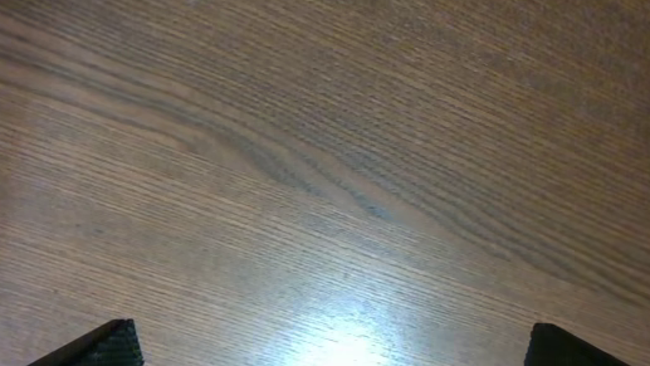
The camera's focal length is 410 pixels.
which one closer to camera, point (101,340) or point (39,4)? Point (101,340).
What's the 3D distance point (108,32) to point (60,361)? Roughly is fine. 0.15 metres.
Depth-wise, which is further back, point (108,32) or point (60,361)? Point (108,32).
Point (292,59) — depth? Roughly is fine. 0.19 metres.
At what distance from the camera does point (313,171) appear? Roughly is fine. 0.20 metres.
